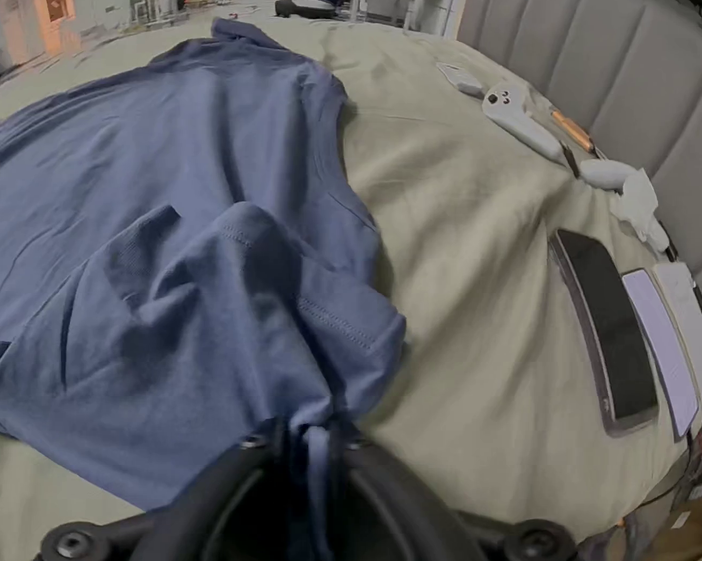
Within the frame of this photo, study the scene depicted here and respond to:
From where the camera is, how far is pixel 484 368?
0.446 feet

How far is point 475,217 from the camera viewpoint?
0.624 ft

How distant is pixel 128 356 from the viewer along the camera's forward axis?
11.2 centimetres

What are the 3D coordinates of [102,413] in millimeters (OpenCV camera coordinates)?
(-114, 62, 101)

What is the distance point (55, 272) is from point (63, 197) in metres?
0.082

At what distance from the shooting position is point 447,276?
0.521ft

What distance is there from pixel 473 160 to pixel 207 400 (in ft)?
0.843

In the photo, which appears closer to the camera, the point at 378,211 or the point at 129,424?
the point at 129,424

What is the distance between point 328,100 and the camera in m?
0.259

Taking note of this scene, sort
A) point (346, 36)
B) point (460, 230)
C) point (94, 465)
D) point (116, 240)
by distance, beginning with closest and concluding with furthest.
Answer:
point (94, 465)
point (116, 240)
point (460, 230)
point (346, 36)

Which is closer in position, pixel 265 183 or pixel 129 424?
pixel 129 424

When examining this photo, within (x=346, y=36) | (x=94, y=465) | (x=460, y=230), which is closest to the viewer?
(x=94, y=465)

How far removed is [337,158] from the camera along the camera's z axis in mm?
210

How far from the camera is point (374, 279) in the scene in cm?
15.4

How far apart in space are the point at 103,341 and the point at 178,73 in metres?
0.363

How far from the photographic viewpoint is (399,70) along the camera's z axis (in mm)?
366

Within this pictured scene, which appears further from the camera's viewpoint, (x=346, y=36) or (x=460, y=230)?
(x=346, y=36)

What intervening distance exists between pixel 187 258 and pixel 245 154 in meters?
0.112

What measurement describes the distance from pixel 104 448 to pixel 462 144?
0.333 meters

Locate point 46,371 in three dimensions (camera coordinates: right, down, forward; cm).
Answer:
(-15.5, 4.6, 9.8)

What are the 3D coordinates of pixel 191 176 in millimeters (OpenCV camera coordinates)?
(-107, -73, 182)

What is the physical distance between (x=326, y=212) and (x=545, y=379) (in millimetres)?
153

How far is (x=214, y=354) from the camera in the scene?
0.409ft
